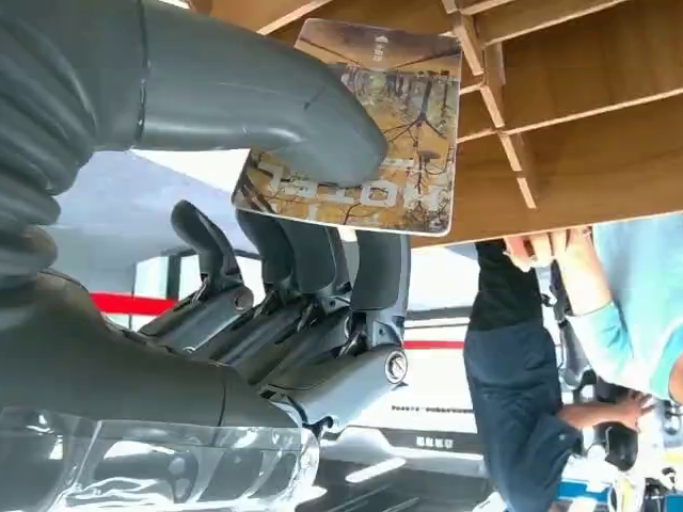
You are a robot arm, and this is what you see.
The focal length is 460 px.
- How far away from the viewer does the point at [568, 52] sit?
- ~17.9 cm
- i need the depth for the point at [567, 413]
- ~158.0 cm
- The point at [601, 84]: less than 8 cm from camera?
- no
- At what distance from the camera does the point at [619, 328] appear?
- ~81.5 cm
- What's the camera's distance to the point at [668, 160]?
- ~19.6 cm
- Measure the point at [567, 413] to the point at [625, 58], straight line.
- ~169.9 cm
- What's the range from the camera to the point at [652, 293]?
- ~78.6 cm
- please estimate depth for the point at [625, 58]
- ~16.6 cm
